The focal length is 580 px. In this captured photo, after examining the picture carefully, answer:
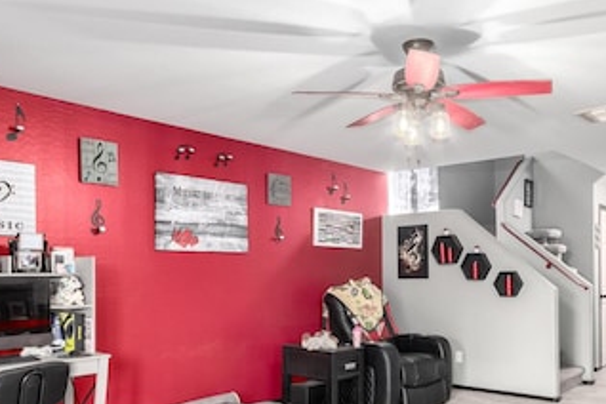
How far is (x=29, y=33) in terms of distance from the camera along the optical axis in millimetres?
3097

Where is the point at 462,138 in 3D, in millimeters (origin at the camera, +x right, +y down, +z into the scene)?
(1404, -541, 5114)

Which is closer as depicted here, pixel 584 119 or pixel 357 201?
pixel 584 119

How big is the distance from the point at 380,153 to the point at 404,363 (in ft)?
6.76

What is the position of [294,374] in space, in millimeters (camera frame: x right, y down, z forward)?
(-71, 1585, 5163)

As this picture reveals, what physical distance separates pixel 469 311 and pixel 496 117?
2329 mm

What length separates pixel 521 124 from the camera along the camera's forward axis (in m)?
4.66

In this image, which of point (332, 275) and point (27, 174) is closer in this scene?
point (27, 174)

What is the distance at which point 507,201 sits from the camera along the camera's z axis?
675cm

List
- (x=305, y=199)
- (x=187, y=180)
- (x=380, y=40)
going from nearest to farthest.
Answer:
(x=380, y=40) → (x=187, y=180) → (x=305, y=199)

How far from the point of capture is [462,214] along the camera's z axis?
6129mm

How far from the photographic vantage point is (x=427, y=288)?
20.5 ft

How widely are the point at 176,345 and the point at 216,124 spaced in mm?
1798

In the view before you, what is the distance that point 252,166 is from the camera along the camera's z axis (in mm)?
5393

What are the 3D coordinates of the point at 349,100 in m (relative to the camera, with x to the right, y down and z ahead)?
(0.33, -0.68, 4.11)

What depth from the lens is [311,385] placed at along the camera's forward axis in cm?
519

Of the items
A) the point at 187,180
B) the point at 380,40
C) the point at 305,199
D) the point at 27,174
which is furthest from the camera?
the point at 305,199

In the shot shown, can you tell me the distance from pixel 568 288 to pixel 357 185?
2.61m

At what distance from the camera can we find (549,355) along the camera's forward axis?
534cm

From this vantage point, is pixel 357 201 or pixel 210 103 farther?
pixel 357 201

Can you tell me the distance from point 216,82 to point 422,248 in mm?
3415

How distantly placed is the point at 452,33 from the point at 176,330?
3.07m

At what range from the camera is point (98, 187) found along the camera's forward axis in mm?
4338
